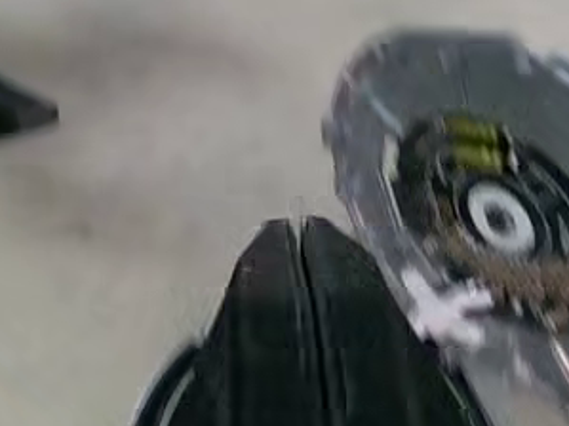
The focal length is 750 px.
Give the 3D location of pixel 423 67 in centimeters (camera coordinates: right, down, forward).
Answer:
(2.7, -2.8, 14.6)

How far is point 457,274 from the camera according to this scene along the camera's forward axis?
166 mm

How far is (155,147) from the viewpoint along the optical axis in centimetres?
26.3

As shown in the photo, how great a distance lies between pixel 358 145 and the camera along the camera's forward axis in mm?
168

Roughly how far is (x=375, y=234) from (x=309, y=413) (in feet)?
0.370

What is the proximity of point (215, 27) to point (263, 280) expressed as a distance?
0.755ft

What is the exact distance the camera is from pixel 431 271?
0.560 ft

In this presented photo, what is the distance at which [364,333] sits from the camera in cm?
7.7

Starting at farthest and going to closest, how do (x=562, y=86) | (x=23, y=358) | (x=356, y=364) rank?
(x=23, y=358) > (x=562, y=86) > (x=356, y=364)

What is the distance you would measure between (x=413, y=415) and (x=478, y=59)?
0.273ft

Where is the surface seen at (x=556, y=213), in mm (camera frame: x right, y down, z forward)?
(49, 0, 142)

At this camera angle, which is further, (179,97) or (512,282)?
(179,97)

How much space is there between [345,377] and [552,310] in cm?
9.3

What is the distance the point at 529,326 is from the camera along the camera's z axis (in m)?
0.158

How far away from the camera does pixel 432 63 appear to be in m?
0.144

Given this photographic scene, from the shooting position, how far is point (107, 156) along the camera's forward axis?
10.28 inches

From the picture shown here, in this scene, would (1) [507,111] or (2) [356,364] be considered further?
(1) [507,111]

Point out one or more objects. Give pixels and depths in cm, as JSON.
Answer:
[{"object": "lid", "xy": [526, 219], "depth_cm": 14.8}]
